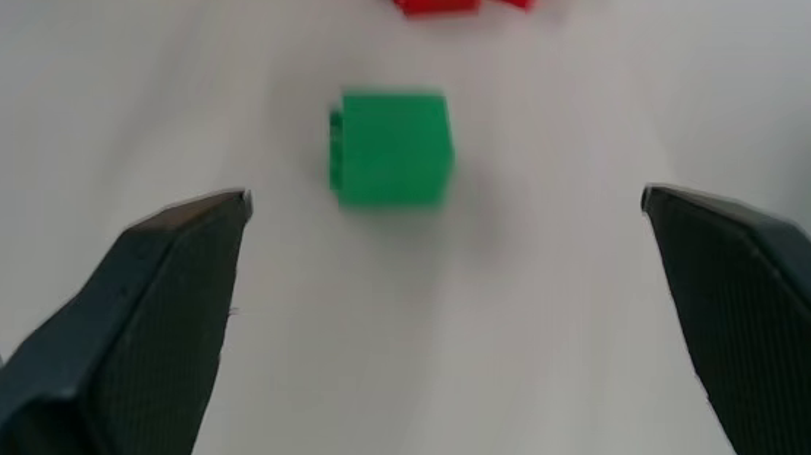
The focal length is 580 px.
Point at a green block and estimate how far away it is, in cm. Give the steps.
Location: (391, 152)
Endpoints: (330, 148), (452, 148)
Size in pixels = 452 - 330 = 122 px
Real size ~ 4.2 cm
Depth = focal length * real size / size in pixels = 580 * 4.2 / 122 = 20.0 cm
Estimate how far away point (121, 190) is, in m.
0.20
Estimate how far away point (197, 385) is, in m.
0.08
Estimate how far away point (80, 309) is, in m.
0.06
